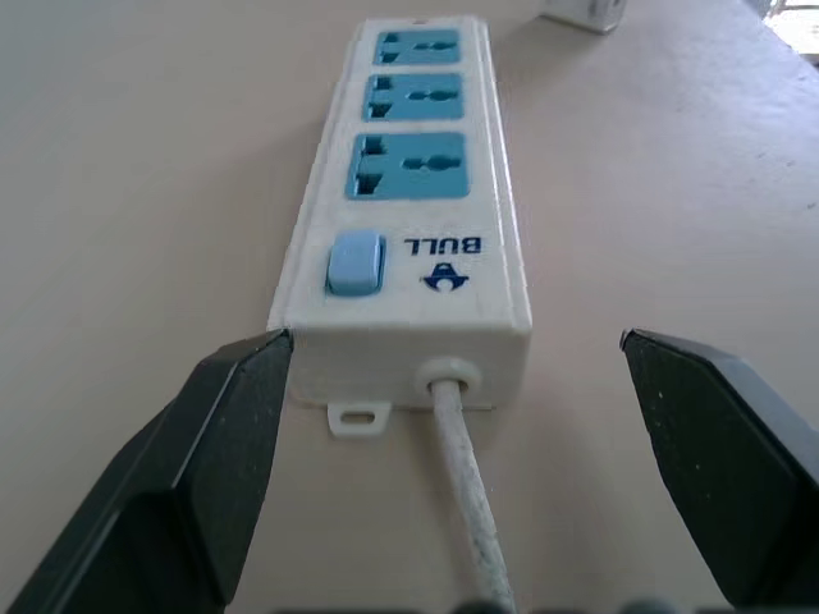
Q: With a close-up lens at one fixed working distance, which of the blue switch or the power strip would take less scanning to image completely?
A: the blue switch
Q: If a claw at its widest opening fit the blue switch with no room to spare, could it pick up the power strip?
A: no
